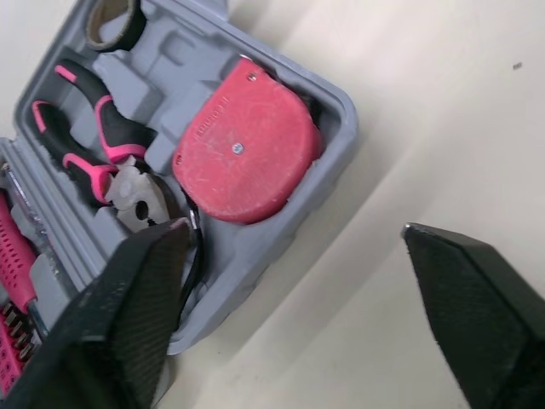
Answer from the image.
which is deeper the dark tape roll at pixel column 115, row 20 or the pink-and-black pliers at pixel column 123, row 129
the dark tape roll
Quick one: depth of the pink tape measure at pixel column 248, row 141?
12.4cm
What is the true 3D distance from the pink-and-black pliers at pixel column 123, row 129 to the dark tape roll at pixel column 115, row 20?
7.7cm
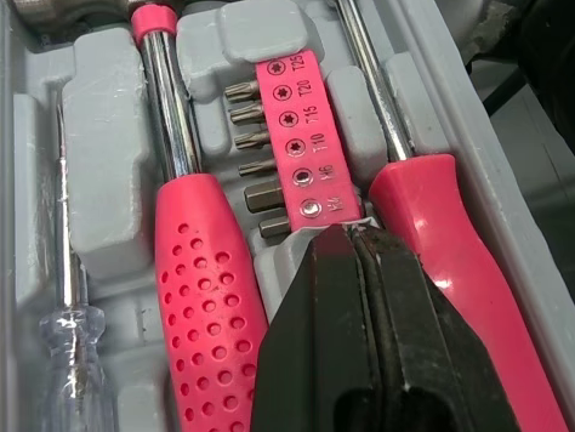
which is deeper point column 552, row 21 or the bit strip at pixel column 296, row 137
point column 552, row 21
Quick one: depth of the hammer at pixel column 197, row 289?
10.2cm
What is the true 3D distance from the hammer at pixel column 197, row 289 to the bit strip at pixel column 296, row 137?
4.1cm
